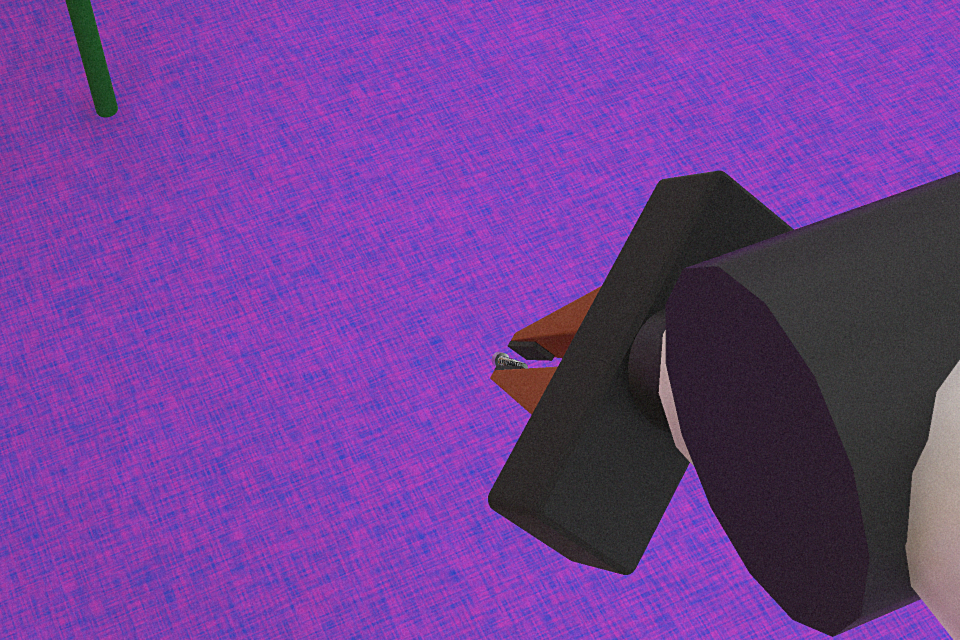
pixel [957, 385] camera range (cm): 33.5
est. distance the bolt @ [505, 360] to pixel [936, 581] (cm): 27.8
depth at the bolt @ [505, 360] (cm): 59.0
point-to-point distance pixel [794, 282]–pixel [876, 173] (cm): 162.9
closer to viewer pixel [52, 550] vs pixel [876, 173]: pixel [52, 550]
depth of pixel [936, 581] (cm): 32.8
